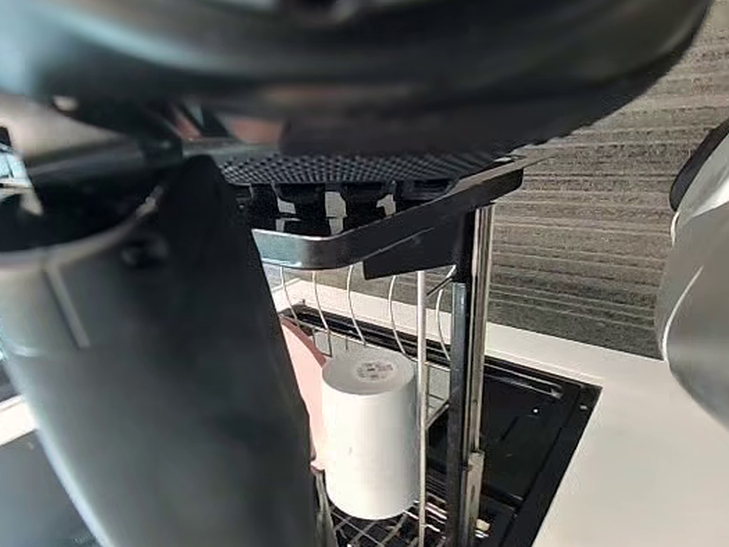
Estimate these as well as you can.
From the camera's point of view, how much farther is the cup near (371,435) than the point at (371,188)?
18.4 centimeters

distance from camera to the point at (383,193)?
12.0 centimeters

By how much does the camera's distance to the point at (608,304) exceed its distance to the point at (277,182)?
61.5 centimeters

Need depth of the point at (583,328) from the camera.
75.2 centimeters

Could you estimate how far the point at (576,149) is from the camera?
68.4 centimeters

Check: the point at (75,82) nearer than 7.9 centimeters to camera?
yes

